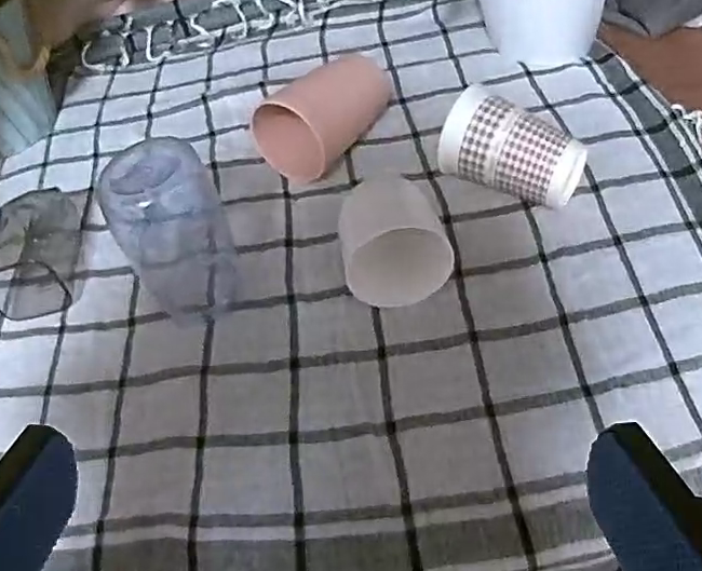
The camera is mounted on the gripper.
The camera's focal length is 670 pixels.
the surface at column 595, row 247 distance from the surface at column 0, row 337: 17.6in
sensor-to-surface at column 156, row 410 distance: 16.1in
camera range to the surface at column 0, row 337: 18.5in
more remote of the surface at column 193, row 249 and the surface at column 338, row 96: The surface at column 338, row 96
distance the surface at column 156, row 410 to the surface at column 301, row 413: 3.8in
sensor-to-surface at column 595, row 247 distance: 17.1in
camera proximity the surface at column 292, row 107 vs the surface at column 301, row 413: The surface at column 301, row 413
